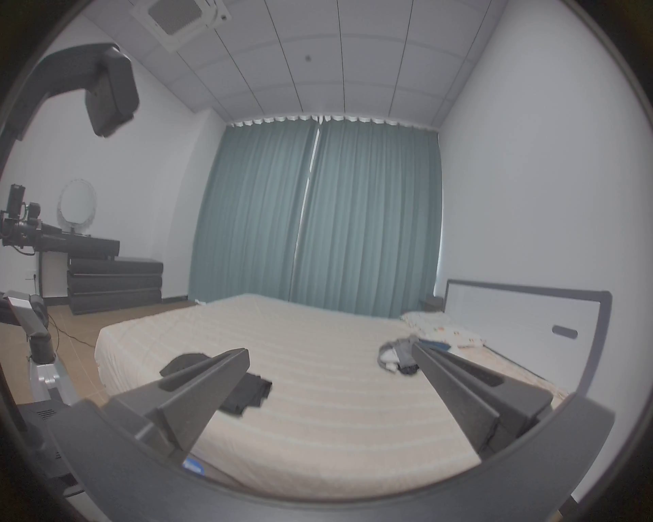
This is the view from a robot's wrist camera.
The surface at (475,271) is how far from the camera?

Somewhere near 117.6 centimetres.

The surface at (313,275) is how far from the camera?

Somewhere near 204.7 centimetres.

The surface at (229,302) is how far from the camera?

Somewhere near 130.9 centimetres.

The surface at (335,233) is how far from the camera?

Somewhere near 203.4 centimetres.

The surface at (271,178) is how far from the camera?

Somewhere near 215.2 centimetres.

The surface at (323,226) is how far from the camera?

Somewhere near 205.3 centimetres.

